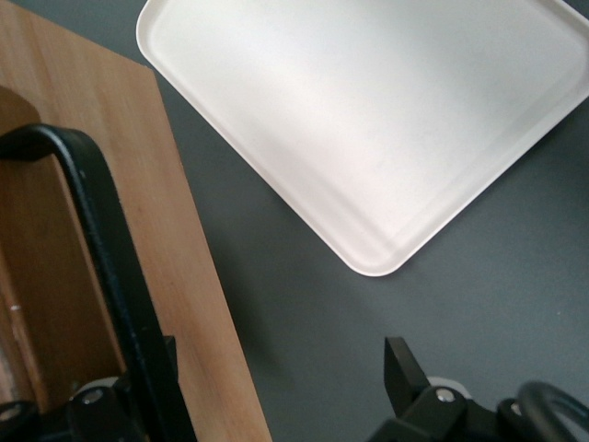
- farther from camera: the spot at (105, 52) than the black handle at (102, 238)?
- Yes
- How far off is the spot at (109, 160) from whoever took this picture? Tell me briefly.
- 16.7 centimetres or so.
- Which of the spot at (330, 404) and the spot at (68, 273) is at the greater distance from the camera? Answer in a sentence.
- The spot at (330, 404) is further away.
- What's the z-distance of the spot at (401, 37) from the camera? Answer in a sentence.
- I'd estimate 31.7 centimetres.
